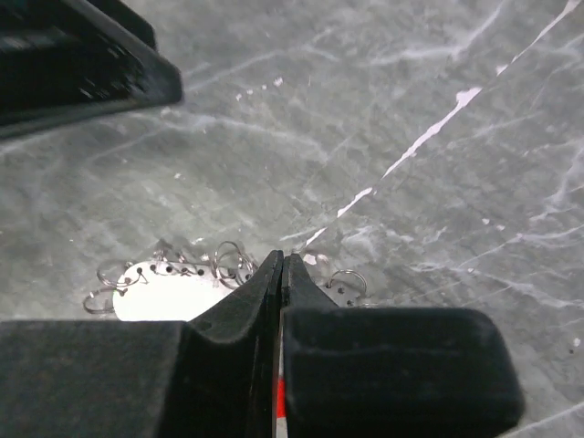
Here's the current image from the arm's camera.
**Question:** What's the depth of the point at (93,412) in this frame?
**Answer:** Approximately 0.029 m.

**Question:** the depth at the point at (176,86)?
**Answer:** Approximately 0.125 m.

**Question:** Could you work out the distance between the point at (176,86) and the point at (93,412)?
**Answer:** Approximately 0.117 m.

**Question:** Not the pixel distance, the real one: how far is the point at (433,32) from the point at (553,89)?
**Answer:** Approximately 0.097 m.

